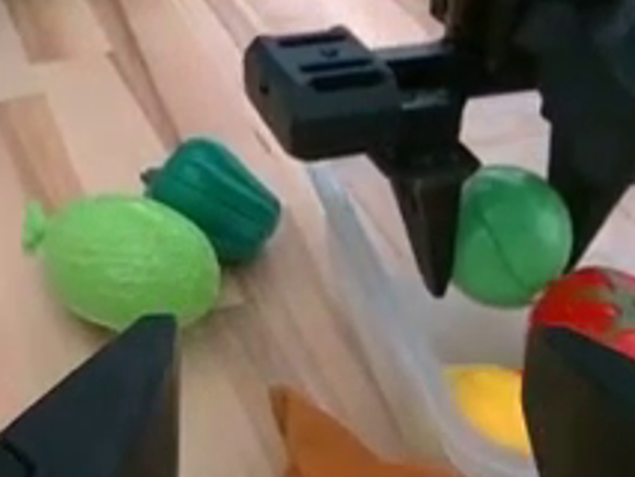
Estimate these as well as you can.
Find the distance between the spot at (445, 138) and the camera. [centimeters] Estimated at 30.3 cm.
What distance is the spot at (341, 466) from the camera at (centimeters)? 27.3 cm, roughly.
does the camera sit more than 10 cm from the spot at (424, 93)
Write 1 for yes and 0 for no. 1
how far apart the spot at (129, 135) and the spot at (341, 466)
[centimeters] ~24.7 cm
Please report the distance between the lens and the spot at (630, 377). [centimeters] Roughly 9.4 cm.
